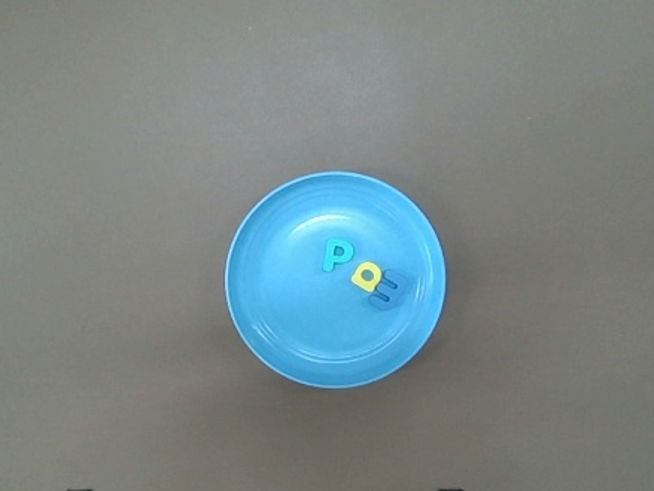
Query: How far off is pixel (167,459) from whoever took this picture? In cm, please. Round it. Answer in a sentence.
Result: I'd estimate 56 centimetres.
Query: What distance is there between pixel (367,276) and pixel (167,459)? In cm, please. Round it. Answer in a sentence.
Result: I'd say 27 centimetres.
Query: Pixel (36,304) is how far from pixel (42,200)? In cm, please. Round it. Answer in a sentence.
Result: The distance is about 10 centimetres.
